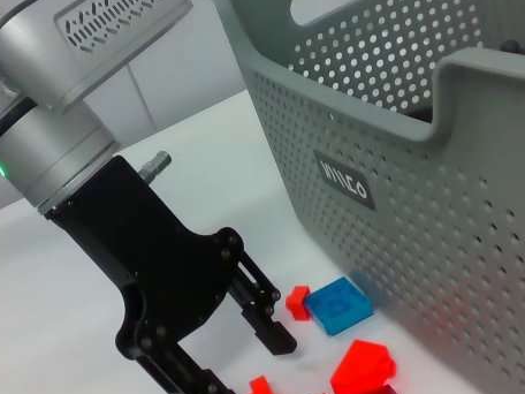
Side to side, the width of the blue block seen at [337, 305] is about 0.031 m.
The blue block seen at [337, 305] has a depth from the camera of 0.398 m.
